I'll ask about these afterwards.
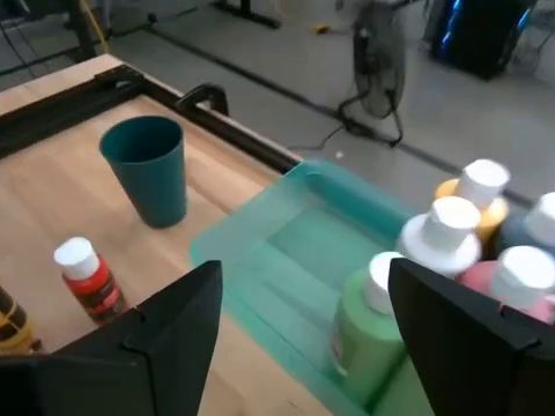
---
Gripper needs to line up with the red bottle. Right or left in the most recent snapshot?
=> left
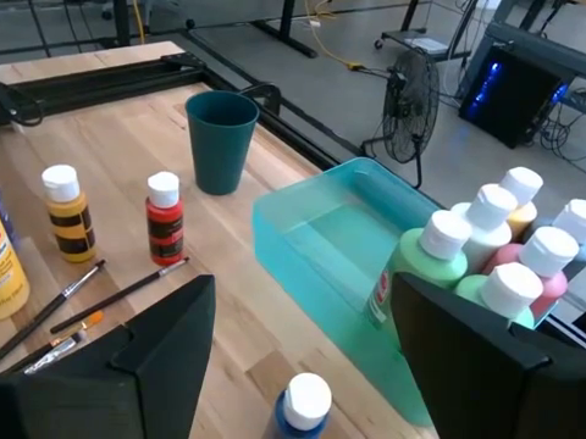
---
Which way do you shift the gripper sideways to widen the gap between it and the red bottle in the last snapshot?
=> right
